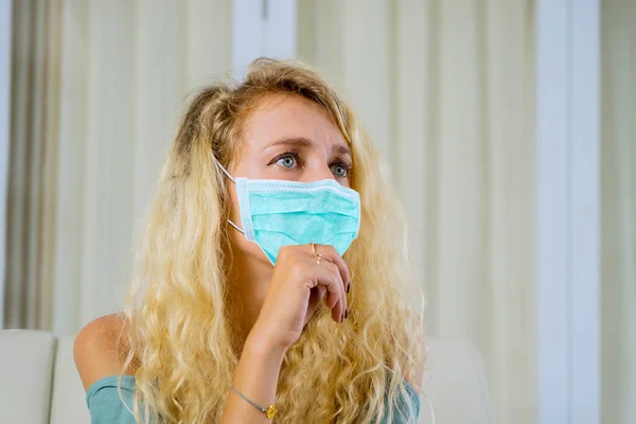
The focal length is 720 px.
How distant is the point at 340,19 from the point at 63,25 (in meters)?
0.96

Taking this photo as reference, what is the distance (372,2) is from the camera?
2553mm

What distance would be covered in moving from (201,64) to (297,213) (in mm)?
1252

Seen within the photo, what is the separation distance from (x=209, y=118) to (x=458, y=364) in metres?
0.83

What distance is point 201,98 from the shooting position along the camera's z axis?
1553mm

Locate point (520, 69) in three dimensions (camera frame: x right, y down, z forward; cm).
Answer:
(73, -51, 260)

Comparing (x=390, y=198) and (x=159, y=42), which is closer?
(x=390, y=198)

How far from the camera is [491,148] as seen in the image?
8.36ft

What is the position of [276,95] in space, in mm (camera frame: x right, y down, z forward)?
(-85, -235, 1460)

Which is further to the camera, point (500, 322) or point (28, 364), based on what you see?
point (500, 322)

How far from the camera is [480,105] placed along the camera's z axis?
2562 mm

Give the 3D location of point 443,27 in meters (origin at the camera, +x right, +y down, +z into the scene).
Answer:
(0.45, -0.67, 2.59)

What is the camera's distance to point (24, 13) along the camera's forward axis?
245 centimetres

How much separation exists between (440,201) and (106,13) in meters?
1.32

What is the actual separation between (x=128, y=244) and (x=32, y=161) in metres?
0.42

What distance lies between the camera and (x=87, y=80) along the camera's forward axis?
242 centimetres

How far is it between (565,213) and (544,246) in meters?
0.15

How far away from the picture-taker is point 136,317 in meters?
1.46

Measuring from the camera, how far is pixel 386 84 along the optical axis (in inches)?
99.2

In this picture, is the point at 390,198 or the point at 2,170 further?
the point at 2,170

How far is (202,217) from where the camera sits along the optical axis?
1406 millimetres
